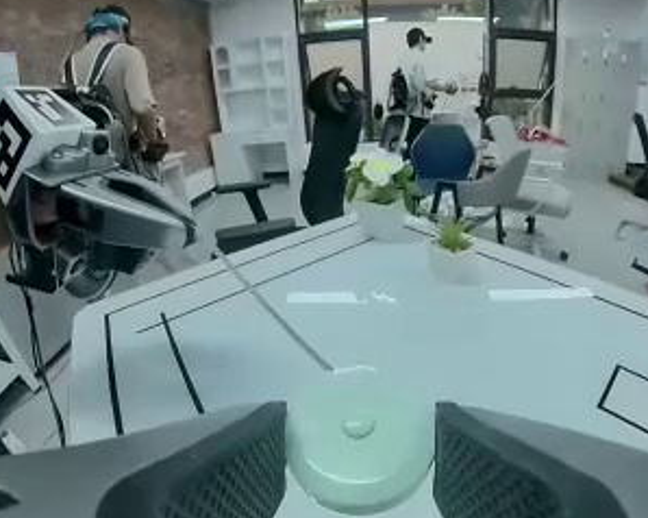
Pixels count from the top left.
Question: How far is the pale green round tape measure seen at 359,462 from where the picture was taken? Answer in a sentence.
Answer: I'd estimate 0.10 meters.

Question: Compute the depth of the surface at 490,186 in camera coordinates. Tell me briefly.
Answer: Maybe 1.37 meters.

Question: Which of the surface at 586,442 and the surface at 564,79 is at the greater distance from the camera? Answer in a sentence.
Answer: That's the surface at 564,79.

